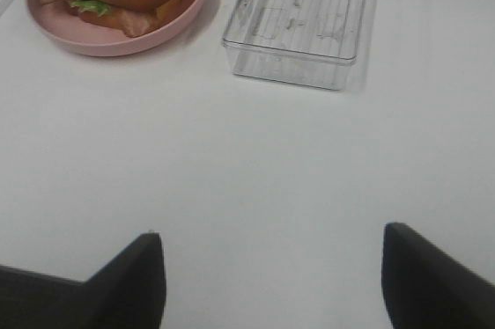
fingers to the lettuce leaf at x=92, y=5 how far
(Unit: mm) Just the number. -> 444
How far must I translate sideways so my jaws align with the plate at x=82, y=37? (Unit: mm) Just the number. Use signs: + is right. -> -193
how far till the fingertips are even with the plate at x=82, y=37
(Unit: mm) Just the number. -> 394
